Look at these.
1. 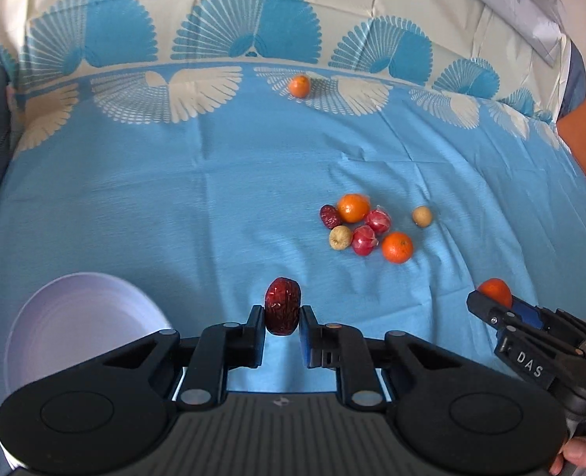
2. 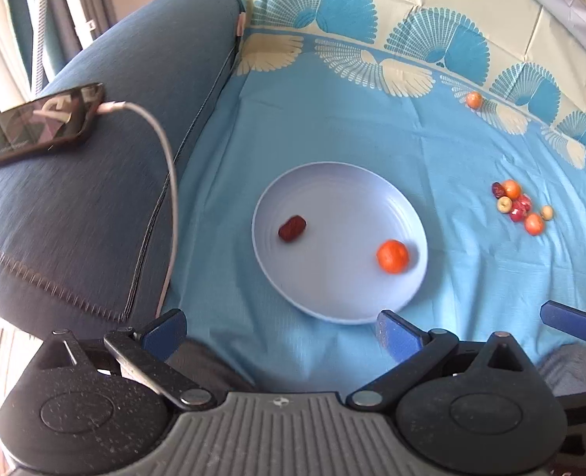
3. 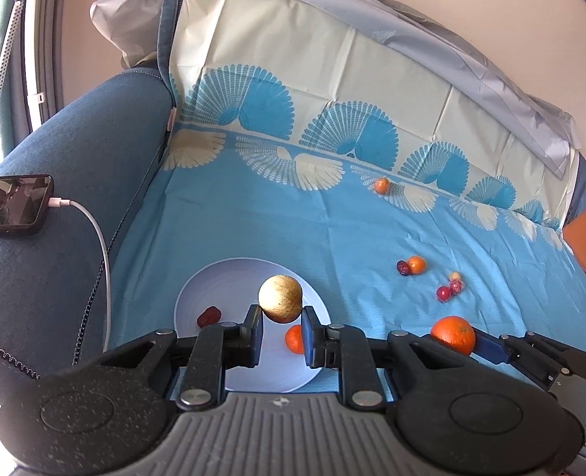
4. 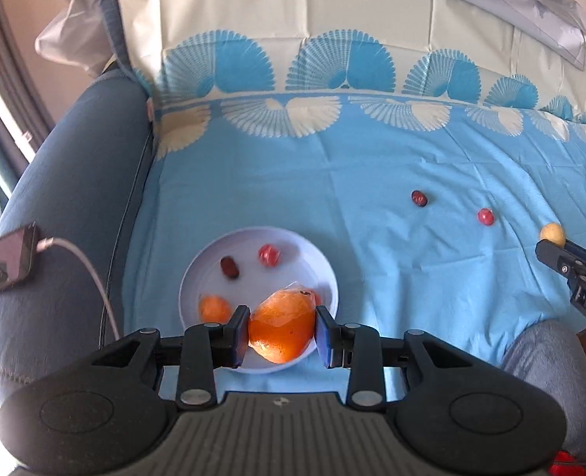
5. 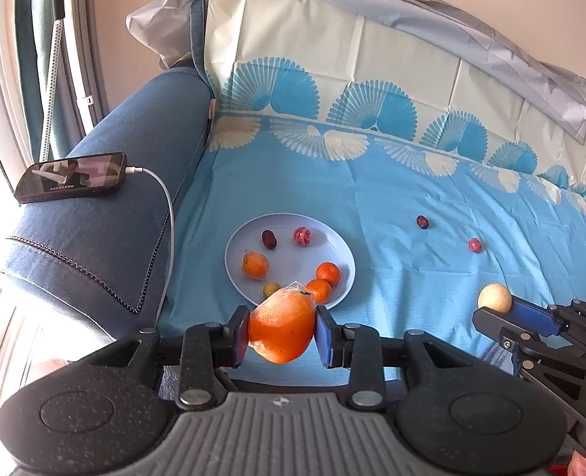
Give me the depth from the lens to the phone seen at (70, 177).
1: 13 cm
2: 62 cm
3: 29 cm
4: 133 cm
3: 29 cm
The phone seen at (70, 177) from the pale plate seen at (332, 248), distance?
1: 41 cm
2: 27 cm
1: 41 cm
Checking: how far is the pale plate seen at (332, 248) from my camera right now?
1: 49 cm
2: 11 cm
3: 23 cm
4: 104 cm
1: 49 cm
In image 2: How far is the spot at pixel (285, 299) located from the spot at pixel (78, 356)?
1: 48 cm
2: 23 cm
2: 23 cm
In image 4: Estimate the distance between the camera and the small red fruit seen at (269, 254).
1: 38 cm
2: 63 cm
1: 38 cm
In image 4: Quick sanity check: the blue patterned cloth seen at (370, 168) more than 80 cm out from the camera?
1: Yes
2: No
2: No
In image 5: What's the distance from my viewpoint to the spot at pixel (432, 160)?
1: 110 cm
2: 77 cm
2: 77 cm
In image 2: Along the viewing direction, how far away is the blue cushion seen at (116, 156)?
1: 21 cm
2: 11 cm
1: 21 cm
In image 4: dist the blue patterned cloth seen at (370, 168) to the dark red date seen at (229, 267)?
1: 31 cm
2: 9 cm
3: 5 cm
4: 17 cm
1: 31 cm
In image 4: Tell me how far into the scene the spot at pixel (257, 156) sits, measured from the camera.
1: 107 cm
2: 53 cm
2: 53 cm
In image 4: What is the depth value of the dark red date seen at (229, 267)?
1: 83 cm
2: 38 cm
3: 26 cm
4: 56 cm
2: 38 cm
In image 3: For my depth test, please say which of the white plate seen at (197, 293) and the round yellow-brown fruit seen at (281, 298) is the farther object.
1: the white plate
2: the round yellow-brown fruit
1: the white plate
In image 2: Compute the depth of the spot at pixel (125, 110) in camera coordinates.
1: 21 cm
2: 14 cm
1: 21 cm
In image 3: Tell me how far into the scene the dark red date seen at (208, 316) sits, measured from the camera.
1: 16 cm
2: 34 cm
2: 34 cm
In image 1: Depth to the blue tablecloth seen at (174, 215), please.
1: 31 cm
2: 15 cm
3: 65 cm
1: 31 cm
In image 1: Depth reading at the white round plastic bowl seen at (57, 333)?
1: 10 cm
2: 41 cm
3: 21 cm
3: 21 cm
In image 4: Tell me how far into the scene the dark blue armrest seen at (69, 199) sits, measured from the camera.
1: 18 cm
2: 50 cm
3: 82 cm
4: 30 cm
4: 30 cm
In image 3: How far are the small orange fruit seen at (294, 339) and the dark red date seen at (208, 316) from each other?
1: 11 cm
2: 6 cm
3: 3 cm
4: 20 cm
1: 11 cm
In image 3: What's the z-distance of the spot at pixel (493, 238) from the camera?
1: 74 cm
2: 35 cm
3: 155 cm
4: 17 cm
1: 74 cm
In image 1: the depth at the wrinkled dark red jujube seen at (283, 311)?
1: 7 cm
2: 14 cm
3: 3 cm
2: 14 cm
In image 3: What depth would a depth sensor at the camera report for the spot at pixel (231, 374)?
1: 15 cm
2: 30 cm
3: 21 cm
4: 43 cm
2: 30 cm
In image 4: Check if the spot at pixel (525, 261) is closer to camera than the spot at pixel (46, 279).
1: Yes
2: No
2: No
